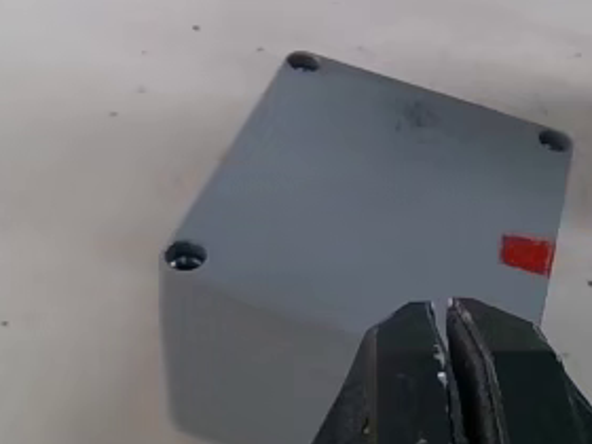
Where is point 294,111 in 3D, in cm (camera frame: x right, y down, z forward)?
(0.0, -2.4, 18.2)

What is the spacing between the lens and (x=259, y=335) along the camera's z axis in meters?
0.152

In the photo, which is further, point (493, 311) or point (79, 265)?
point (79, 265)

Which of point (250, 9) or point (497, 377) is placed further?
point (250, 9)

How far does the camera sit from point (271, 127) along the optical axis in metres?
0.177

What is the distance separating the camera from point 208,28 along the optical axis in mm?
292

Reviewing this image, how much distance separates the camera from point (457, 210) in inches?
6.59

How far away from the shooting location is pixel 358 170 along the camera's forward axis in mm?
172

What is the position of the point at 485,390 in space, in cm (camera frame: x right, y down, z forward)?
(1.7, 1.5, 7.2)

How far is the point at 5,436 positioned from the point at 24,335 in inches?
1.04

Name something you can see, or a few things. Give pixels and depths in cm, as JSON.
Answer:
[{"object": "lid", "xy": [394, 168], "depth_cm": 17.3}]

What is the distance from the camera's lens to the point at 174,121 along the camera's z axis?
10.12 inches

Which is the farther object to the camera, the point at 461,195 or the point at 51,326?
the point at 51,326

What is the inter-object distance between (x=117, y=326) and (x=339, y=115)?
2.96 inches

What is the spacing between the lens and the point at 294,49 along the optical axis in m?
0.290

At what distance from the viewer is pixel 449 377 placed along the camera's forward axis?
0.243 feet

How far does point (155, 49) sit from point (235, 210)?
137mm
